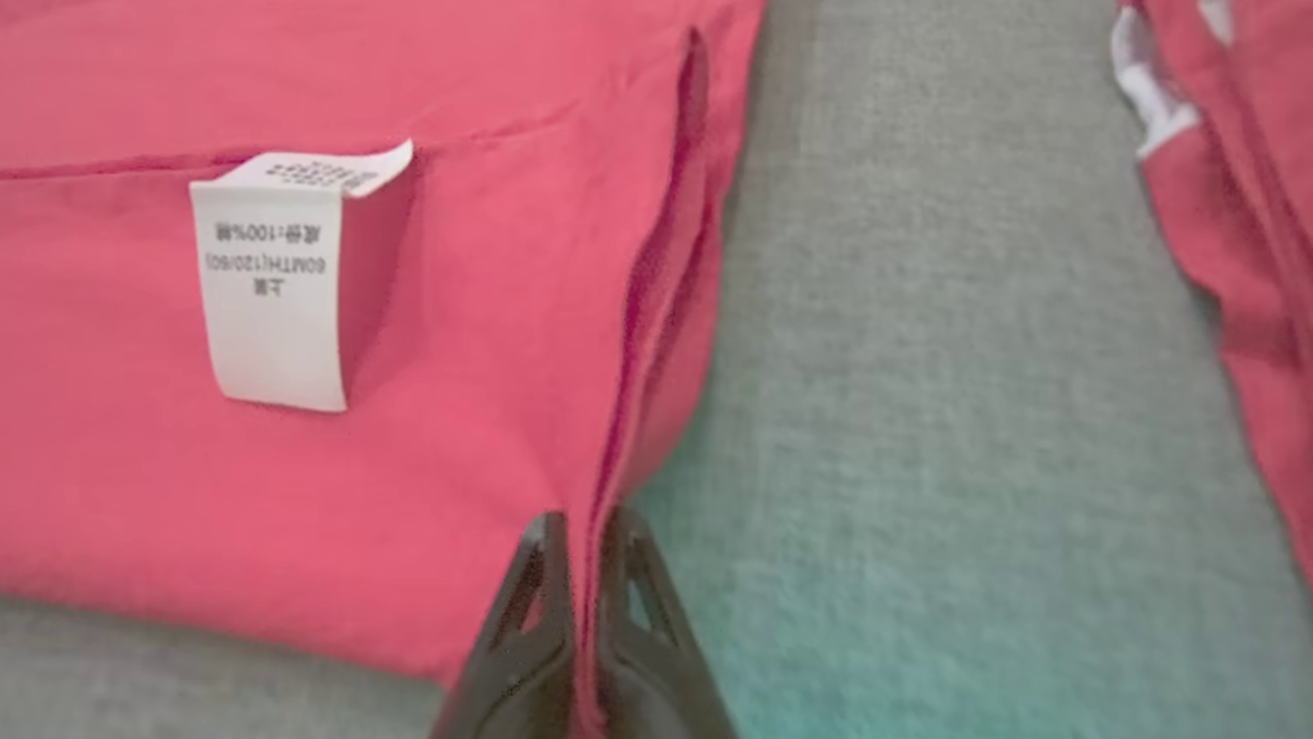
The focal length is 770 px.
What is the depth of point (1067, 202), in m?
0.136
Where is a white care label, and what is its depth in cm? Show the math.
Position in the image: (297, 215)
Edges: (201, 290), (389, 275)
Span in pixels = sqrt((389 - 201)**2 + (290 - 275)**2) = 189 px
Physical span ~ 2.9 cm
Depth = focal length * physical span / span in pixels = 770 * 2.9 / 189 = 11.8 cm
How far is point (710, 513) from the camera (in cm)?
11.6
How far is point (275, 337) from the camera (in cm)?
12.2
